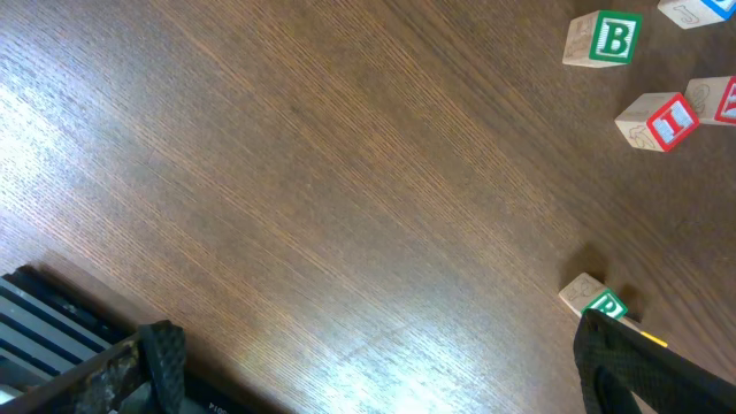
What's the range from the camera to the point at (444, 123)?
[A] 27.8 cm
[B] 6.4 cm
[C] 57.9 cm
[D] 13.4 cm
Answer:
A
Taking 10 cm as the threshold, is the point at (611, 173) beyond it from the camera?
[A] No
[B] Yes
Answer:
B
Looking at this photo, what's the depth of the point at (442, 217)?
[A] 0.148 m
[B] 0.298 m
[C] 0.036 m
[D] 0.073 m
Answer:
B
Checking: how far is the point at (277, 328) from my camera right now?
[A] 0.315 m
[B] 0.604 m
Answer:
A
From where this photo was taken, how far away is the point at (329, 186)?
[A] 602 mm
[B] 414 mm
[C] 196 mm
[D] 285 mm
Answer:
D
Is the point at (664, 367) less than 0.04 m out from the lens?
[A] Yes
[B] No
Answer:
B
